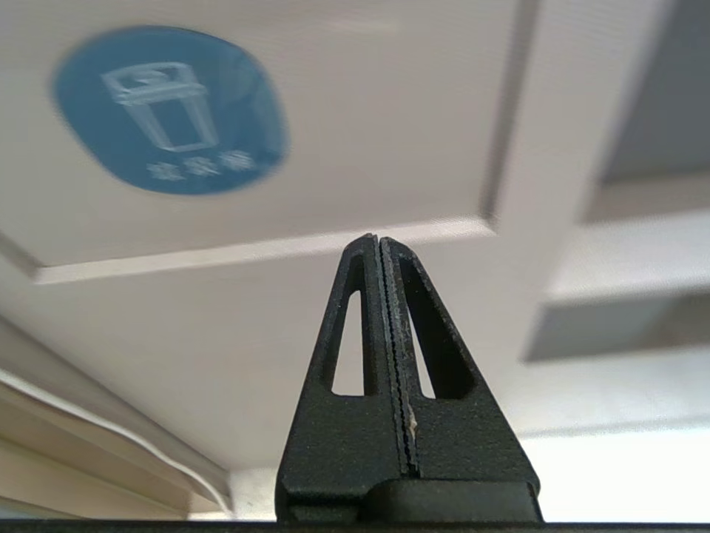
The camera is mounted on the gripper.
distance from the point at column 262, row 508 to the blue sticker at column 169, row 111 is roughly 0.693 m
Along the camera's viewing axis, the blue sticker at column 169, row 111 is 0.212 m out.
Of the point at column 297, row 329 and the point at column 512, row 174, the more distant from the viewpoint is the point at column 297, row 329.
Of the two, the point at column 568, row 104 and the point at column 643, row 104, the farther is the point at column 643, row 104.
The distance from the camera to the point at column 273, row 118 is 0.221 m.
